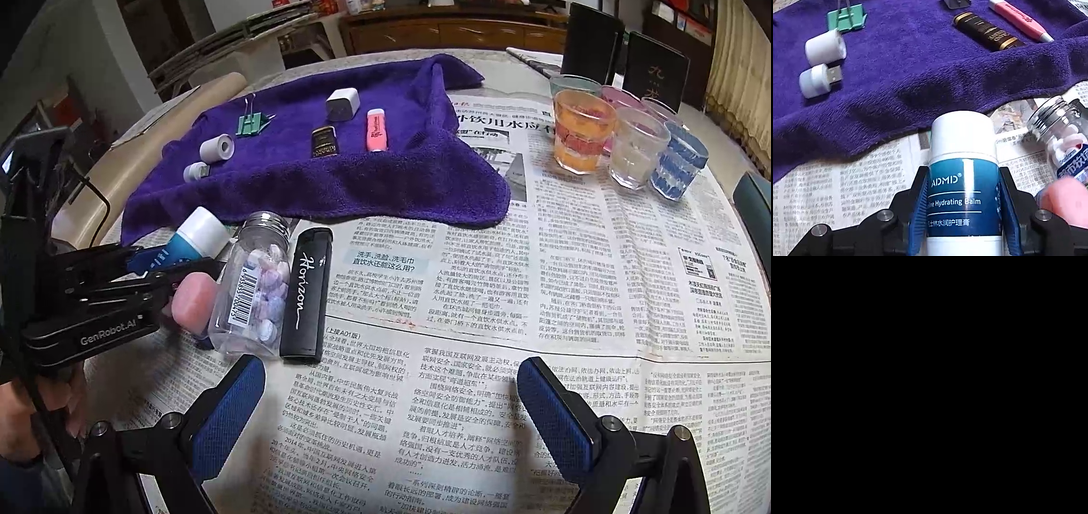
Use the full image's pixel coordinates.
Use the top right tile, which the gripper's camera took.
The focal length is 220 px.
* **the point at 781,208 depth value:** 0.125 metres
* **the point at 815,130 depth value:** 0.119 metres
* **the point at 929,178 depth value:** 0.105 metres
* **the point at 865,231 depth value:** 0.071 metres
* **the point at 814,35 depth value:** 0.219 metres
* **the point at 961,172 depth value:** 0.094 metres
